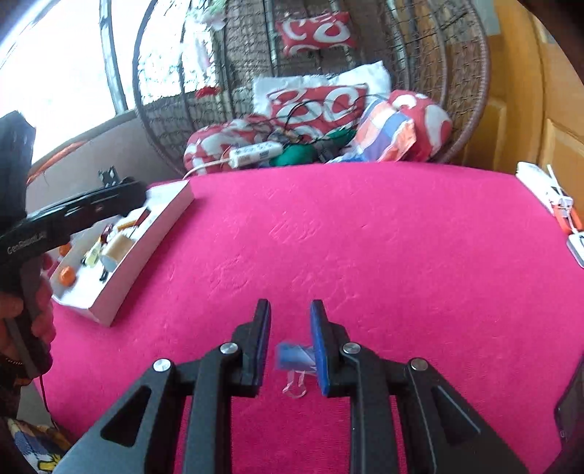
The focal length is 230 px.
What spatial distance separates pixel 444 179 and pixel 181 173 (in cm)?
61.6

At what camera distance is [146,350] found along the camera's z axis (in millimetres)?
182

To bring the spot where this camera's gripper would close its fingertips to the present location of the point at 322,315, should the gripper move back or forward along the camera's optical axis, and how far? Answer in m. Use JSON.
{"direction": "back", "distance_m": 0.026}

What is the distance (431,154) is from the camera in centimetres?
35.2

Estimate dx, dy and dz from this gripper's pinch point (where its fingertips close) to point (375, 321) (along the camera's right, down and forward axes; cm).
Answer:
(7.0, 2.6, 4.1)

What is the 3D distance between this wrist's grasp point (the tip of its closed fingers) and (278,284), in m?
0.094

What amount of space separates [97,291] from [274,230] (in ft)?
0.986

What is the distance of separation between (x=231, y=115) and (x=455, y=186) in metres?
0.848

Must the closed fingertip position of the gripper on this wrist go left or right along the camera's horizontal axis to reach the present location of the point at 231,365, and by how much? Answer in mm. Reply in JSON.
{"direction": "left", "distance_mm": 22}

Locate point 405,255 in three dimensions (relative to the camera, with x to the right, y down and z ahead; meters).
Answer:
(0.122, 0.009, 0.214)

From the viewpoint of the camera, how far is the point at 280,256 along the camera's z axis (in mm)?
252

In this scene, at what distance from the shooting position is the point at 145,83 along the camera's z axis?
46.3 cm

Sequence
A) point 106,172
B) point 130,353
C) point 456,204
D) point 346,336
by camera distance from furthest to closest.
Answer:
point 106,172 > point 456,204 > point 130,353 > point 346,336

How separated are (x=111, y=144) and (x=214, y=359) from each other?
33.25 inches

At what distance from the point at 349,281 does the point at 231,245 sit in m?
0.156

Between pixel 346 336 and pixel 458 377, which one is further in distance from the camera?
pixel 458 377

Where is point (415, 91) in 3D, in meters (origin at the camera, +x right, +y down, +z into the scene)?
(0.445, -0.546, 0.559)

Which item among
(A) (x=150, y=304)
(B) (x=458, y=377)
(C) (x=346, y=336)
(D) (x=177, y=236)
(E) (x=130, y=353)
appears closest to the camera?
(C) (x=346, y=336)

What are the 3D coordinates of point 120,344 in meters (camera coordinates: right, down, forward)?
(-0.195, 0.113, 0.188)

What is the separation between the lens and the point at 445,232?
22.4 cm

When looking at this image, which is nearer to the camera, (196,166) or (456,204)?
(456,204)

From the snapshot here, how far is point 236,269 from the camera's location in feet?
0.816

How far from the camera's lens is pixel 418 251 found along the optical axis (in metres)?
0.215

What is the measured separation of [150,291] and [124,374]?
11.4 cm

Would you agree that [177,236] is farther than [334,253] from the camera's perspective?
Yes

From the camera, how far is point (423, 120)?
1.066ft

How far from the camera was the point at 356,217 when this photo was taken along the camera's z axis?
0.915 ft
